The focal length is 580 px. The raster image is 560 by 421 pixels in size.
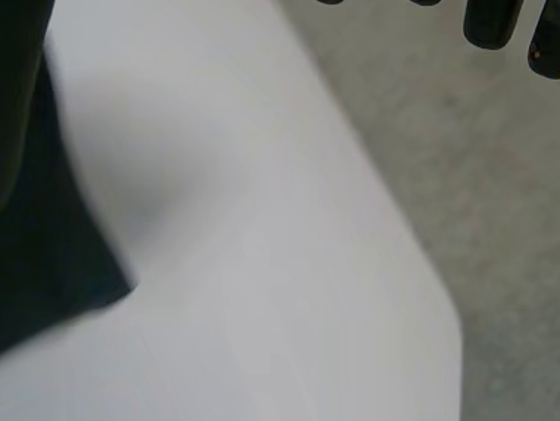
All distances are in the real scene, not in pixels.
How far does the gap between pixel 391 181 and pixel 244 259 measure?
32.4 centimetres

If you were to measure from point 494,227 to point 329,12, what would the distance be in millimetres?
291

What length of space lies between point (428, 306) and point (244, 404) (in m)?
0.342

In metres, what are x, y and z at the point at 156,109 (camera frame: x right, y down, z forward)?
(-0.074, -0.061, 0.354)

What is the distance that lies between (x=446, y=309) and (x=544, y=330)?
0.401 feet

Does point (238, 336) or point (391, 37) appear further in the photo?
point (391, 37)

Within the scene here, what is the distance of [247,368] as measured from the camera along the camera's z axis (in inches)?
12.66

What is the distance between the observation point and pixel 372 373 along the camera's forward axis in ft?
1.439

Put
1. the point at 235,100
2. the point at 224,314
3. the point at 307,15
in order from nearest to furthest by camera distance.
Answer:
1. the point at 224,314
2. the point at 235,100
3. the point at 307,15

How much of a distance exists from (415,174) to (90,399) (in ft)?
1.540

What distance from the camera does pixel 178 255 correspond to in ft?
1.023

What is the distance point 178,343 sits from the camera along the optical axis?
0.937 feet

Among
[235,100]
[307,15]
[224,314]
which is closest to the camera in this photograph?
[224,314]

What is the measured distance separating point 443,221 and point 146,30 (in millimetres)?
397

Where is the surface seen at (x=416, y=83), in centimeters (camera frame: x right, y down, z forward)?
(14.2, -13.2, 59.3)

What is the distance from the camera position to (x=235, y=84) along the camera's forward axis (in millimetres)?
453

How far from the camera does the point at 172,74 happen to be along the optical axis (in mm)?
386

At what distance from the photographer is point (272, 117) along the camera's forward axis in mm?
482

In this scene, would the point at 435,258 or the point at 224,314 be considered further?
the point at 435,258

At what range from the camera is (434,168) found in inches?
24.49

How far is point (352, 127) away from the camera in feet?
2.072

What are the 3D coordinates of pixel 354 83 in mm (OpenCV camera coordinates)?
(80, -135, 612)
